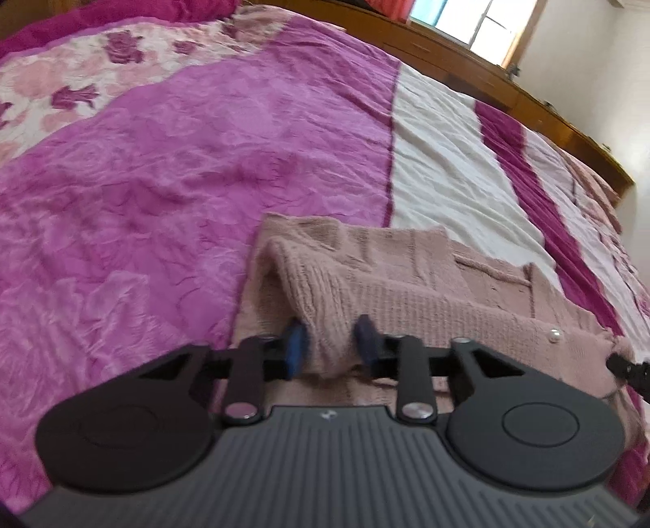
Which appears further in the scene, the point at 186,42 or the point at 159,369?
the point at 186,42

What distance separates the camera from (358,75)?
2.232 ft

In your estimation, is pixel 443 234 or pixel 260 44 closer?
pixel 443 234

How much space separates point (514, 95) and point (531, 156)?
165.9 cm

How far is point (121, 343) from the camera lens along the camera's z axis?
132 mm

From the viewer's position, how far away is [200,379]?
0.074 m

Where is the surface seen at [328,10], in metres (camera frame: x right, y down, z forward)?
(-0.005, -1.716, 1.666)

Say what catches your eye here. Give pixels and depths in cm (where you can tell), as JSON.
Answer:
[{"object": "bed", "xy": [163, 183], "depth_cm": 22.5}, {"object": "pink knitted cardigan", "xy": [427, 284]}]

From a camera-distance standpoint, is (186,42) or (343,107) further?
(186,42)

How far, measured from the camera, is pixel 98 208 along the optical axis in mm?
189

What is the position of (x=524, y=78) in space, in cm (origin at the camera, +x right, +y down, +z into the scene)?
(181.8, -159.7, 203.7)

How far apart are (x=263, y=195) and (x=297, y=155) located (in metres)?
0.076

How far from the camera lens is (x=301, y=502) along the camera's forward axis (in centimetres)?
3.6

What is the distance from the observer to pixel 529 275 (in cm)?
31.7

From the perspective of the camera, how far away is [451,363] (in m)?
0.089

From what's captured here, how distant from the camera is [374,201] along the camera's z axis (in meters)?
0.328

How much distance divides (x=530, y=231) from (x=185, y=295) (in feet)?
1.628
